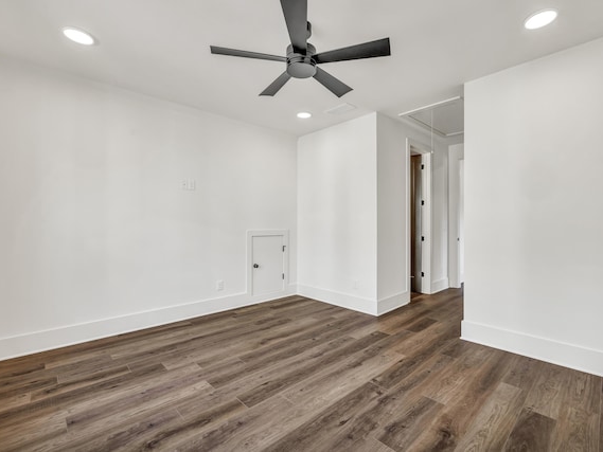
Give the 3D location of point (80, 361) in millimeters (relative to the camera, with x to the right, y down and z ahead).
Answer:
(-1847, 1137, 2481)

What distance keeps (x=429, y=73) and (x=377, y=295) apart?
2509 millimetres

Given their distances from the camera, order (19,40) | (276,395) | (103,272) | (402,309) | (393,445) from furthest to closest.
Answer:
(402,309) > (103,272) > (19,40) > (276,395) > (393,445)

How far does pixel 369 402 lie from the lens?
185 cm

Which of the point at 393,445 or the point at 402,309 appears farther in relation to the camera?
the point at 402,309

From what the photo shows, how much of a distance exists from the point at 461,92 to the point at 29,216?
14.2ft

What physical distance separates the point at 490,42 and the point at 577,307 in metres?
2.20

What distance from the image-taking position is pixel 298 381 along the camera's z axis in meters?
2.12

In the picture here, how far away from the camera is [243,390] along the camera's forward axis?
204cm

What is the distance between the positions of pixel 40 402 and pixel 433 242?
4.84 m

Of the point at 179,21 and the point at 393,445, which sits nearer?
the point at 393,445

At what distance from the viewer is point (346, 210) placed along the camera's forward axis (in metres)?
3.96

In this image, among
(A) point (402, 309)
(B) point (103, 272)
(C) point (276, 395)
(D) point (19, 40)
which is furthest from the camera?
(A) point (402, 309)

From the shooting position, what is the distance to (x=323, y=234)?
4275mm

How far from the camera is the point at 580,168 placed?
2.18 meters

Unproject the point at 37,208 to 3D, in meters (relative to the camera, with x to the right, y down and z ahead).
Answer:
(-2.36, -0.16, 2.67)

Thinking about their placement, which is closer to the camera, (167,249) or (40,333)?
(40,333)

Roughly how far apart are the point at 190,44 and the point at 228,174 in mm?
1749

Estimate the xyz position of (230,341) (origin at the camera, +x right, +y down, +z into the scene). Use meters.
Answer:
(-0.70, 1.15, 2.87)

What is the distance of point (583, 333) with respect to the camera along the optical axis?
7.11 ft

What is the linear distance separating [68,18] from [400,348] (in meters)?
3.65

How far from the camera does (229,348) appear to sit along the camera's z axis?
107 inches

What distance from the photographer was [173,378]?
2.21 metres
